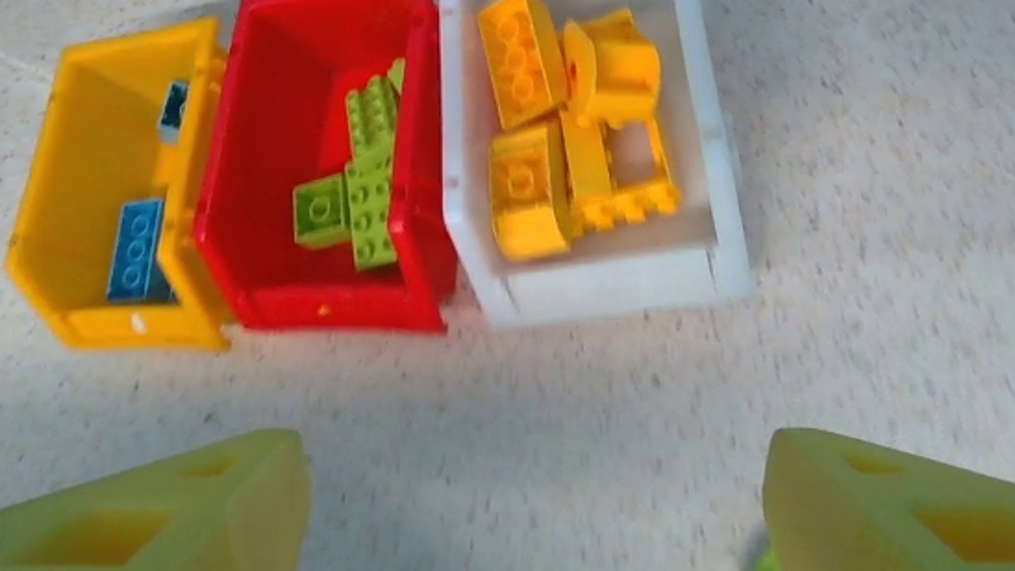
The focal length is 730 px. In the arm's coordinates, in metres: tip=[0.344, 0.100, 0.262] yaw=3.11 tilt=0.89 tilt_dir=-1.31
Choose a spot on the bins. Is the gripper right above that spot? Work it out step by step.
Bins: at (604, 286)
Going straight down, the gripper lands at: (726, 476)
Gap right in the image ≈ -0.040 m
Gap up in the image ≈ 0.079 m
Image right, in the arm's axes = (cos(yaw), sin(yaw)) = (cos(3.11), sin(3.11)) = (-1.000, 0.032)
Image up, in the arm's axes = (-sin(yaw), cos(yaw)) = (-0.032, -1.000)
Move = gap right × image right + gap up × image up = -0.040 × (-1.000, 0.032) + 0.079 × (-0.032, -1.000) = (0.037, -0.080) m
Target = tip + move = (0.344, 0.100) + (0.037, -0.080) = (0.381, 0.020) m
Distance to move = √(0.037² + (-0.080)²) = 0.088 m
Lined up (within 0.02 m)? 0.088 ≥ 0.02, so no
